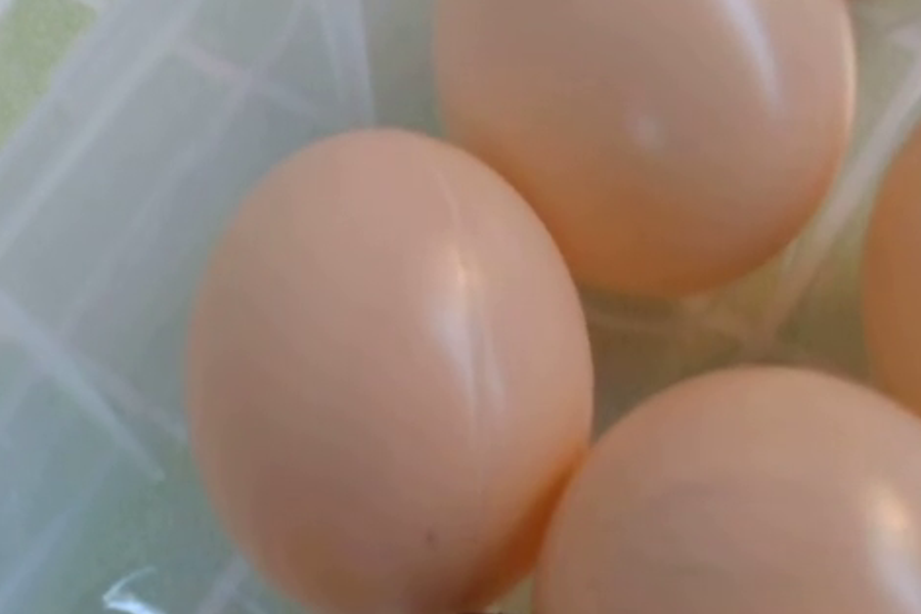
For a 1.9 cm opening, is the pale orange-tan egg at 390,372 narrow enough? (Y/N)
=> N.
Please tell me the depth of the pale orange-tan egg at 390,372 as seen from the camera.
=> Approx. 4.2 in.
